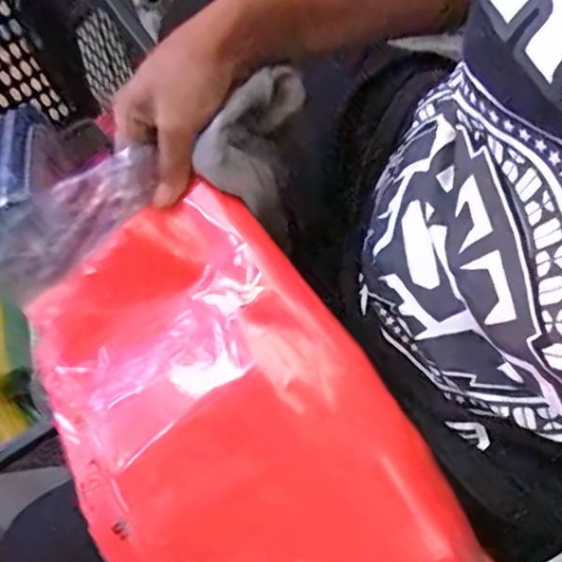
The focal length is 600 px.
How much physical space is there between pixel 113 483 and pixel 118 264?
0.146m

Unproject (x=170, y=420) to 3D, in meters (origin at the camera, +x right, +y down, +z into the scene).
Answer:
(-0.075, 0.095, 0.403)

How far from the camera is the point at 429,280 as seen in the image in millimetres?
342

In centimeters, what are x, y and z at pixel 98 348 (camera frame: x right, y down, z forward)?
(-12.7, 4.8, 42.2)

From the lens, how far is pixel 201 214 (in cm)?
40.7

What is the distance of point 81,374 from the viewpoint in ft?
1.411

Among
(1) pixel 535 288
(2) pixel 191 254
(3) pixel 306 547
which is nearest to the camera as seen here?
(1) pixel 535 288

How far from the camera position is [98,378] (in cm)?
42.4

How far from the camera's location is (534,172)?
0.841 feet

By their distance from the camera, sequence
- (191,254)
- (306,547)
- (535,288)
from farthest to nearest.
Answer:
(191,254)
(306,547)
(535,288)

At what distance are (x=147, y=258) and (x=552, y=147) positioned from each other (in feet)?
0.865

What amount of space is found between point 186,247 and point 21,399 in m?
0.403

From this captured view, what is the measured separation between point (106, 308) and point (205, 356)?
78 mm

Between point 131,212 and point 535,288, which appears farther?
point 131,212

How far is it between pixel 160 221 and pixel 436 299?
18.9 cm

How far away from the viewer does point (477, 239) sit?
0.902 feet

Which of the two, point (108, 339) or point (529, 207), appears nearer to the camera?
point (529, 207)

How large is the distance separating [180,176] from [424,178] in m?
0.156

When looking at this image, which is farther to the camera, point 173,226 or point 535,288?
point 173,226

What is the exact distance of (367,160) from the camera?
0.483 metres

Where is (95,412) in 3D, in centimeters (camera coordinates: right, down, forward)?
(-13.2, 9.4, 42.5)

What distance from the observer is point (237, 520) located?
0.373 m

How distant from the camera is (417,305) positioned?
0.350 m
